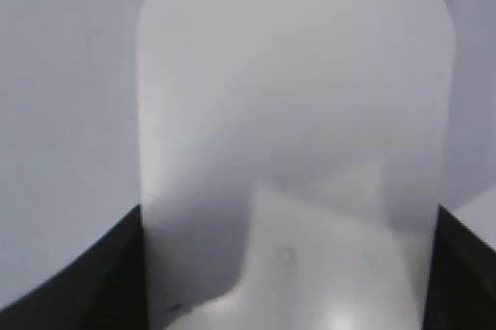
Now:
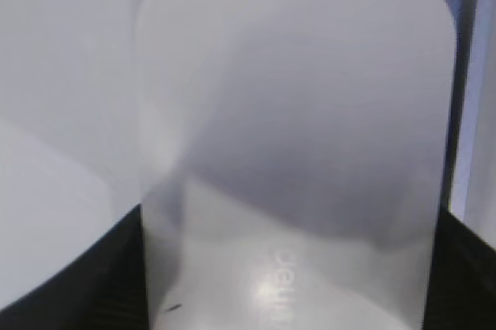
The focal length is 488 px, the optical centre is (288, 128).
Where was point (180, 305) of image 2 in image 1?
moved
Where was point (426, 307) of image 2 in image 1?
on the gripper
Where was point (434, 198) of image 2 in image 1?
moved
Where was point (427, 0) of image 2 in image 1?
moved
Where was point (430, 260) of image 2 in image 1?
on the gripper
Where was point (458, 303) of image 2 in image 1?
on the gripper
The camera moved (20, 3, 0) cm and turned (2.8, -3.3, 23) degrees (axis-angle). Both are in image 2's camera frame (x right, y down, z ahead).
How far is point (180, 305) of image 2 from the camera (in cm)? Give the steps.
In image 1: it moved, so can't triangulate
Estimated depth: about 10.6 cm
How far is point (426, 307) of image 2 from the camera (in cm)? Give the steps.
In image 1: it moves with the camera, so can't triangulate
Estimated depth: about 10.5 cm
